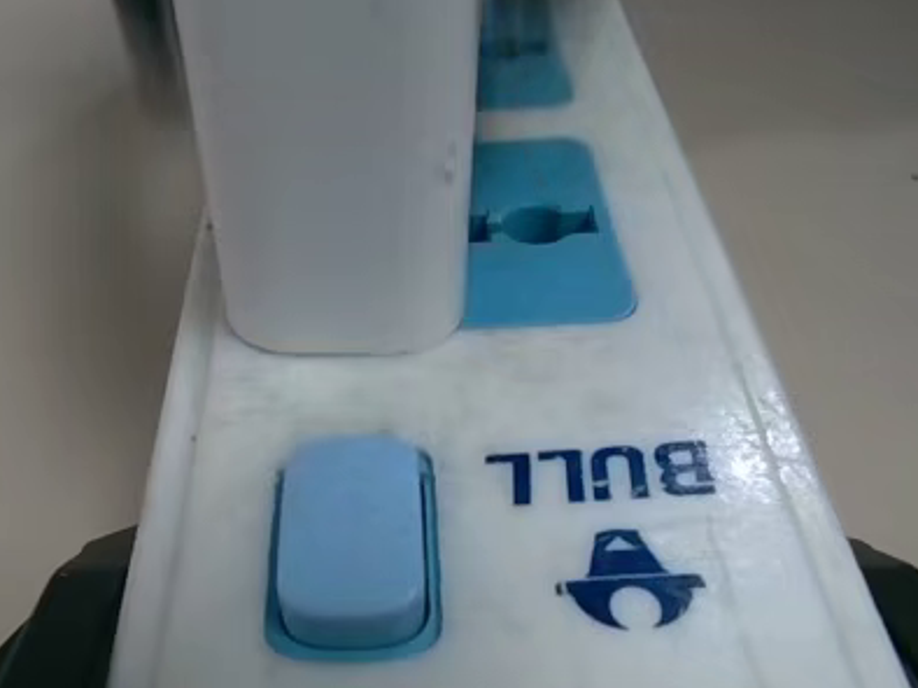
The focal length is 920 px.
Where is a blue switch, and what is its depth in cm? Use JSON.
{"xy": [352, 539], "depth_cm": 6.9}
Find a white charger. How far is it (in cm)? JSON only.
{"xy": [322, 117], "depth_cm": 6.8}
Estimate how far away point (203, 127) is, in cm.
7.1
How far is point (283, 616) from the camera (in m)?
0.067
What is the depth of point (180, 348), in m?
0.088
